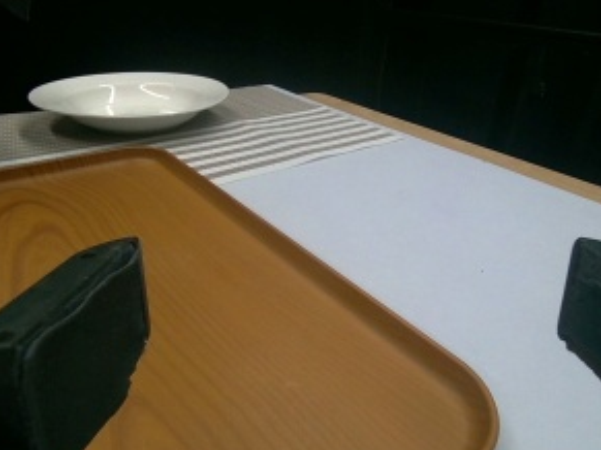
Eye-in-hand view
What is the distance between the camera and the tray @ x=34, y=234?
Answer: 11.9 inches.
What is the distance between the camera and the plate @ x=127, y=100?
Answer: 22.1 inches.
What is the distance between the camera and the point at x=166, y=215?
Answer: 13.0 inches.
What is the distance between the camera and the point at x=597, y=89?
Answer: 49.0 inches.
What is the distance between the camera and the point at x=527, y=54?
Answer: 49.3 inches.
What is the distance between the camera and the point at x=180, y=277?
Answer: 10.5 inches.
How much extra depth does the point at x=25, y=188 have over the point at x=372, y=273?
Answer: 2.9 inches.
